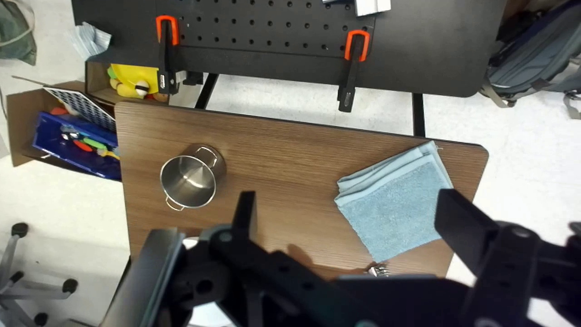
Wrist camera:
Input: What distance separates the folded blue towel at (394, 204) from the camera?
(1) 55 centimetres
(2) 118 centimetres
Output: 1
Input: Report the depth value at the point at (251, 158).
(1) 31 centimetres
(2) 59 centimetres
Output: 2
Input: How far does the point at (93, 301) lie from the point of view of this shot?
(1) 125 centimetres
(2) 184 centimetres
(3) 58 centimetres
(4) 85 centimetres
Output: 2
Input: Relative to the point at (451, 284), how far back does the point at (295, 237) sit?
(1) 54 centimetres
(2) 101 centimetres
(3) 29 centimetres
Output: 1
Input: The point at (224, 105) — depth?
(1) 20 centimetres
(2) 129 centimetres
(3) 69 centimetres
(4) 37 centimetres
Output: 2
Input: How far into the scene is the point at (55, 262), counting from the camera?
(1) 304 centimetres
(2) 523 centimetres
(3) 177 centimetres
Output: 3
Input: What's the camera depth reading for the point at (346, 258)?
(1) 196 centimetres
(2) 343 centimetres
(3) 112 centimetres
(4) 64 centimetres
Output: 4
